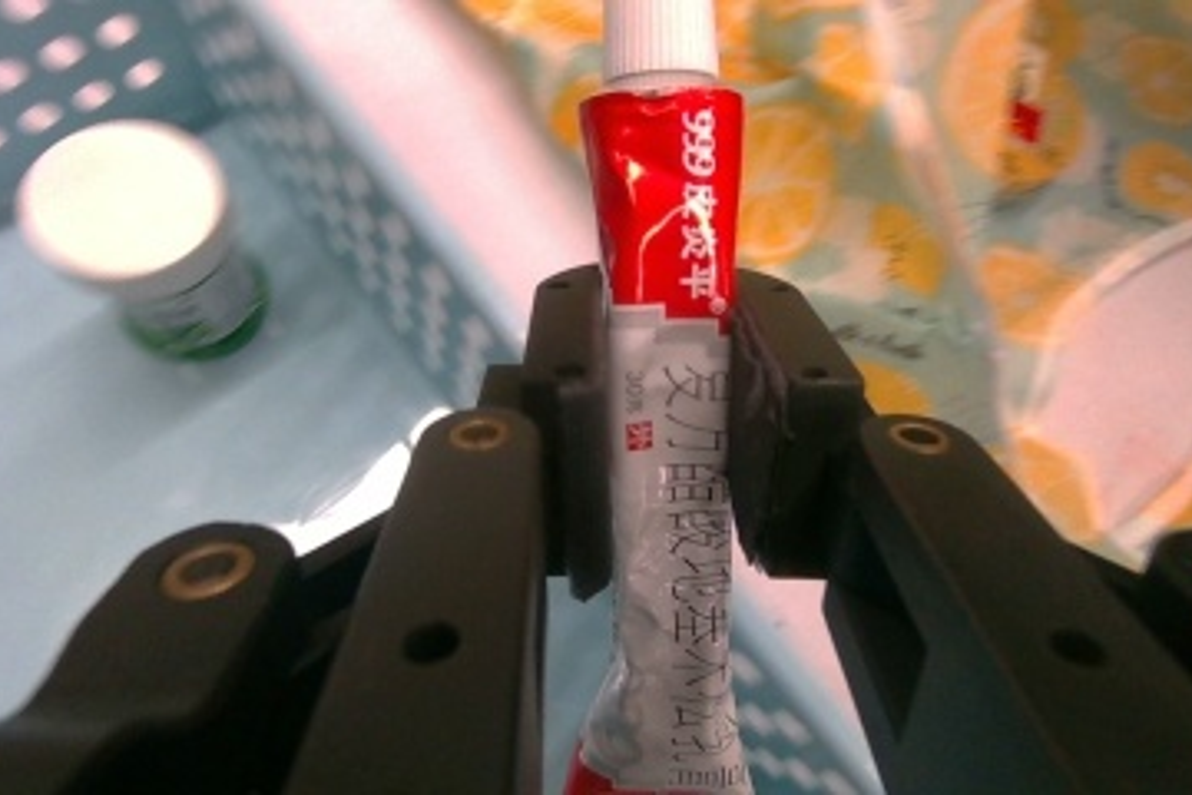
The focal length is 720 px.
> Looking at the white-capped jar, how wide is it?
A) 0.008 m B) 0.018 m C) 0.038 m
C)
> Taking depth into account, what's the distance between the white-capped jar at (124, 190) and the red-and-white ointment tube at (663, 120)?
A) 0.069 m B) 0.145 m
B)
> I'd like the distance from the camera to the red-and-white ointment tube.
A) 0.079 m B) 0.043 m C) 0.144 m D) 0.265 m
A)
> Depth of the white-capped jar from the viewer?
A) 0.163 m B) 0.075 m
A)
